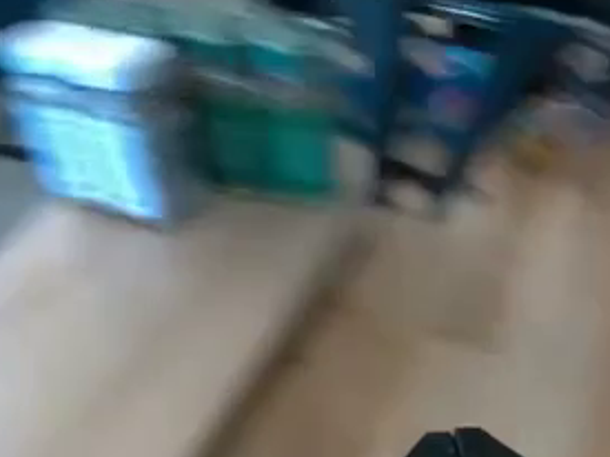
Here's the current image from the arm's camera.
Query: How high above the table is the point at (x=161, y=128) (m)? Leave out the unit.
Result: 0.113
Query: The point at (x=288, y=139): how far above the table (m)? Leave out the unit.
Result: 0.099
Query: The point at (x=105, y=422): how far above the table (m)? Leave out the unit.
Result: 0.045
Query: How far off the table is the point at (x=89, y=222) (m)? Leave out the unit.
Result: 0.047
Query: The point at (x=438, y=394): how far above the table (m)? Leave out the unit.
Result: 0.000
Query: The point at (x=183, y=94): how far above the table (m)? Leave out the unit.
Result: 0.122
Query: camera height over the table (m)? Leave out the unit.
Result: 0.320
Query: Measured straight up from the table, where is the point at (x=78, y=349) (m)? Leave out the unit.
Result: 0.045
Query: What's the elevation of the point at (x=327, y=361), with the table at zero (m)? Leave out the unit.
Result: 0.000
